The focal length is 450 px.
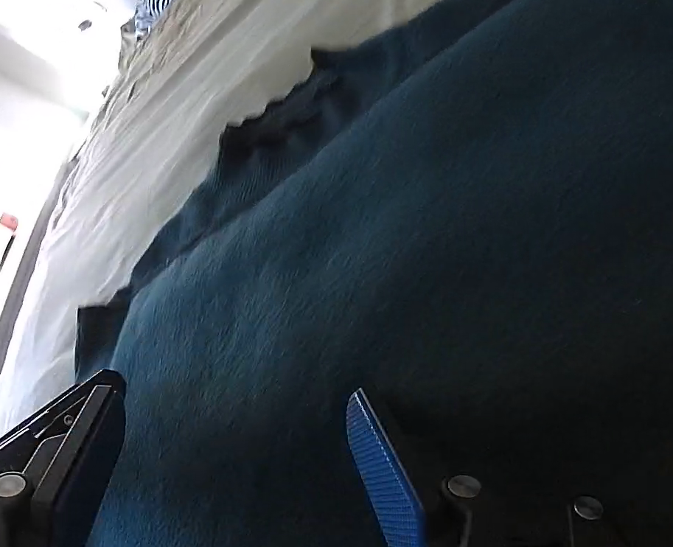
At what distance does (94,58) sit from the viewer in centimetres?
180.7

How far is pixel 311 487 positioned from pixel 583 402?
0.08m

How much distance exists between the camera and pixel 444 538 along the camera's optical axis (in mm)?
69

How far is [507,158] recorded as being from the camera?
0.448 feet

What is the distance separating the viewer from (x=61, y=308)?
16.69 inches

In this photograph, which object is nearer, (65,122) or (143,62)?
(143,62)

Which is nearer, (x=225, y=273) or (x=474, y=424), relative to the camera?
(x=474, y=424)

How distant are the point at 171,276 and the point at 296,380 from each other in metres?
0.12

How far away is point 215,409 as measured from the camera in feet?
0.56

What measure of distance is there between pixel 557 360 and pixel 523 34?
0.12 m

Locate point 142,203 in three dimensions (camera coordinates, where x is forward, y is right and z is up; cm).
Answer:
(37.2, -16.9, 6.3)

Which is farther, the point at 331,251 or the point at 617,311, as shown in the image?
the point at 331,251

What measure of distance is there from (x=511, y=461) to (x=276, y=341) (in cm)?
9.6

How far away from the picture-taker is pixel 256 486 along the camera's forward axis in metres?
0.14

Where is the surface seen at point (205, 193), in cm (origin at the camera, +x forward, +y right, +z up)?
(27.0, -8.0, 5.0)

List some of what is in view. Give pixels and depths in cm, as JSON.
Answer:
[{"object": "sweater", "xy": [505, 247], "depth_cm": 12.5}]

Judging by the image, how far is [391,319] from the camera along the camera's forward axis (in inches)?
5.48

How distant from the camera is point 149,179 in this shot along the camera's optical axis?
393mm
